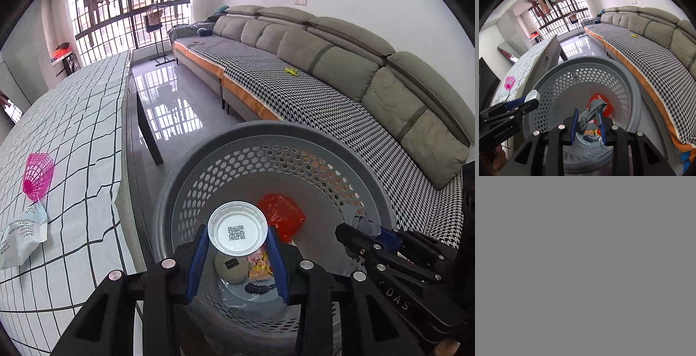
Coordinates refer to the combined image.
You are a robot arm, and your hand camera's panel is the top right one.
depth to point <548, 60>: 0.421 m.
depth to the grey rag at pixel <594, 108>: 0.122 m.
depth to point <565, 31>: 2.889 m.
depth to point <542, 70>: 0.330 m.
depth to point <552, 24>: 2.478 m.
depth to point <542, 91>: 0.226 m.
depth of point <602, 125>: 0.085 m.
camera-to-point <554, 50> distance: 0.561 m.
